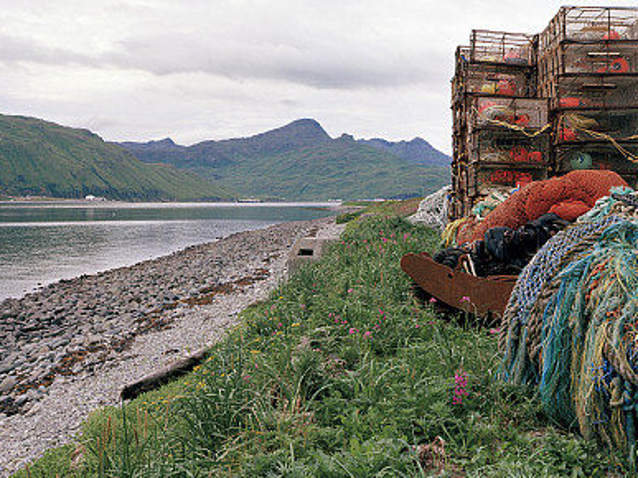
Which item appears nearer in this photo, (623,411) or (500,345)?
(623,411)

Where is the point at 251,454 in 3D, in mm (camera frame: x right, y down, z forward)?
(-430, 1443, 4551)

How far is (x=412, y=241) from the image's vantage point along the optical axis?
16.9m

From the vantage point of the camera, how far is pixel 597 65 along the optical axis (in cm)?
1848

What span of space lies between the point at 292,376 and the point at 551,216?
4.17 m

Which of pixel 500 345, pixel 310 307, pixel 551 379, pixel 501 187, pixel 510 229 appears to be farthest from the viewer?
pixel 501 187

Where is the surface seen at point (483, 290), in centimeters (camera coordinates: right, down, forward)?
(193, 60, 732)

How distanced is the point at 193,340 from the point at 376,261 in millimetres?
5390

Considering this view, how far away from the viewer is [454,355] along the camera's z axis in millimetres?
5899

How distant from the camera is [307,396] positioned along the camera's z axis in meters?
5.46

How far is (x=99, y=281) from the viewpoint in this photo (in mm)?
32582

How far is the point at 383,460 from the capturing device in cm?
391

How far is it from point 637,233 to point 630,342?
1.10 meters

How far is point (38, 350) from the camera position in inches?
712

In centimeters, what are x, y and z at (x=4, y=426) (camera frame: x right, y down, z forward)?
(-518, 309, 1182)

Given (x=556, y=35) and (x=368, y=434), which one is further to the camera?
(x=556, y=35)

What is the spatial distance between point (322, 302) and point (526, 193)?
132 inches

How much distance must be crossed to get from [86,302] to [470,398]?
2324 centimetres

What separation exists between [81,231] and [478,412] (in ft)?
251

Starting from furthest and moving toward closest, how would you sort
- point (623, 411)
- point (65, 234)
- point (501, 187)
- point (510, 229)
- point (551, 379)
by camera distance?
point (65, 234) > point (501, 187) > point (510, 229) > point (551, 379) > point (623, 411)

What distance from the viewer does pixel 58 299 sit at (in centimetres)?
2751

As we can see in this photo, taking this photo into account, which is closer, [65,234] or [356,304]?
[356,304]

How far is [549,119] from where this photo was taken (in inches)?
750
